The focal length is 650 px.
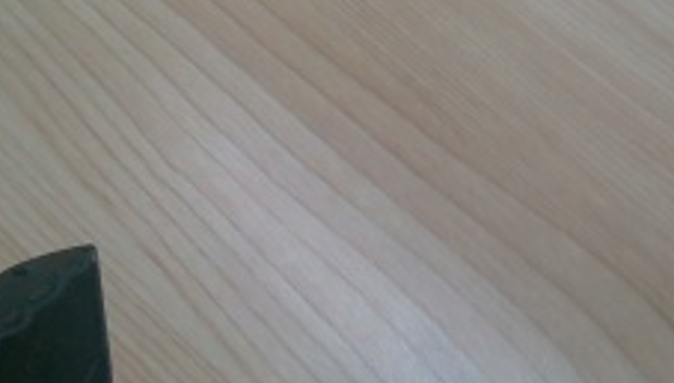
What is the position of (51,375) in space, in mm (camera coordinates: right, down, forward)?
(-33, 22, 75)

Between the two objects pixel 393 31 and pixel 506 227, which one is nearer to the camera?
pixel 506 227

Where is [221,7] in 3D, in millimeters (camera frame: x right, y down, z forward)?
(-36, -57, 204)

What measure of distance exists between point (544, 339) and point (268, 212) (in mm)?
73

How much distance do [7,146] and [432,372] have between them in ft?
0.413

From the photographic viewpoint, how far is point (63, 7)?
20.4 centimetres

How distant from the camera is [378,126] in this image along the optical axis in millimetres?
179

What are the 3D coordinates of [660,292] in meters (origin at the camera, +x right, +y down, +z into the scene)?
(0.078, 0.024, 0.152)

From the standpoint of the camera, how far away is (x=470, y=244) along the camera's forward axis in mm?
159

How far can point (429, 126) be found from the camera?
0.179 meters

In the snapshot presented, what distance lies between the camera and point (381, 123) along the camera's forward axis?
17.9cm

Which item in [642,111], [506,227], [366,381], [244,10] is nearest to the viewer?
[366,381]

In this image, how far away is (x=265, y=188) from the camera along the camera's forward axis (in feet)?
0.550

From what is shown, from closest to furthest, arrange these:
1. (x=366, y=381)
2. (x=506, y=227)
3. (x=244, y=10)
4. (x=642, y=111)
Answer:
1. (x=366, y=381)
2. (x=506, y=227)
3. (x=642, y=111)
4. (x=244, y=10)

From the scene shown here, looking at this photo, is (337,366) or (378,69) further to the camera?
(378,69)

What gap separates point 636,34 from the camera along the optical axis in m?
0.198

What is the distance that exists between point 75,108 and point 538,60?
13.4 cm

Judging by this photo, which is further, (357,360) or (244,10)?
(244,10)

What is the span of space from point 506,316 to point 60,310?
0.337 ft

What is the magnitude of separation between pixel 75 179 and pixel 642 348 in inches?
5.73

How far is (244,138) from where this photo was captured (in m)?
0.176

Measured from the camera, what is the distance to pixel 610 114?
0.181 metres
